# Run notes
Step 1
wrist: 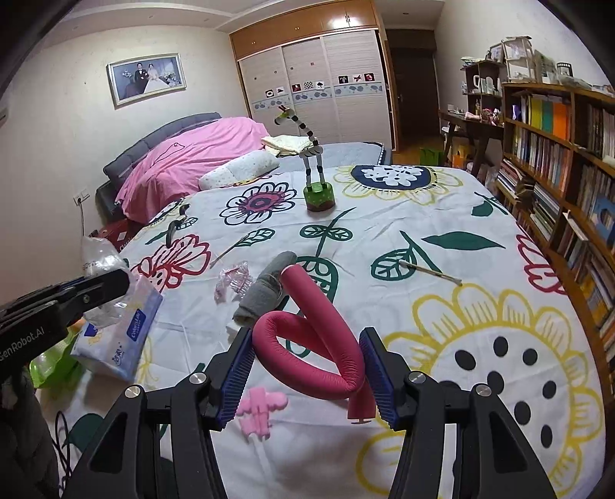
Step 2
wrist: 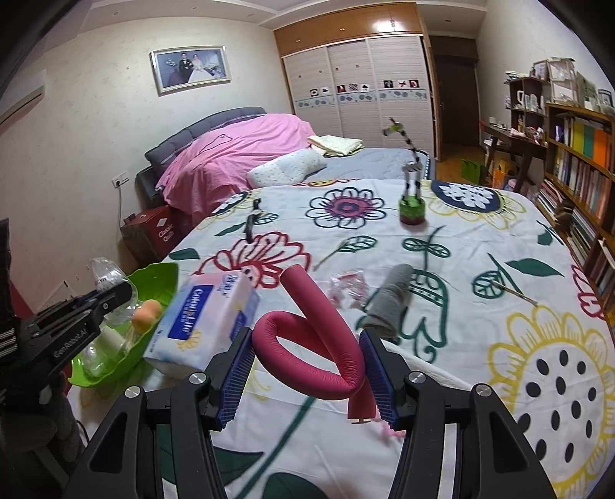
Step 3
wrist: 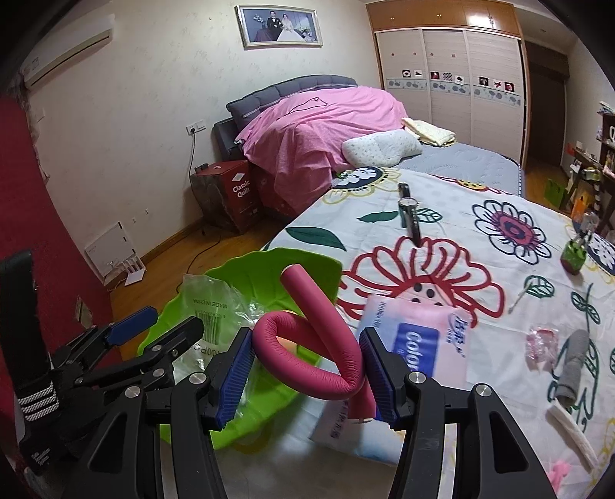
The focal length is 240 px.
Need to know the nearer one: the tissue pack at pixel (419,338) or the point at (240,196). The tissue pack at pixel (419,338).
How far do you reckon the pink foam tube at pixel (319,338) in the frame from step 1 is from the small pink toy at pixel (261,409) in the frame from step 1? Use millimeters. About 87 millimeters.
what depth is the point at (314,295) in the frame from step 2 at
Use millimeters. About 120 millimeters.
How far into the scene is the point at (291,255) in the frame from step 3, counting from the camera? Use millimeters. About 256 millimeters.
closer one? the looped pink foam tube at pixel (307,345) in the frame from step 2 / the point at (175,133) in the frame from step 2 The looped pink foam tube at pixel (307,345) in the frame from step 2.
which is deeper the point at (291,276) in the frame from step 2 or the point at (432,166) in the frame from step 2 The point at (432,166) in the frame from step 2.
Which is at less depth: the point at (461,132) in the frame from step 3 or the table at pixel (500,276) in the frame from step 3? The table at pixel (500,276) in the frame from step 3.
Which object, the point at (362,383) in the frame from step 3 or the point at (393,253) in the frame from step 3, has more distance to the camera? The point at (393,253) in the frame from step 3.
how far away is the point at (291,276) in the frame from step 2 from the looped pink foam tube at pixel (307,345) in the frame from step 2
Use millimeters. About 37 millimeters.
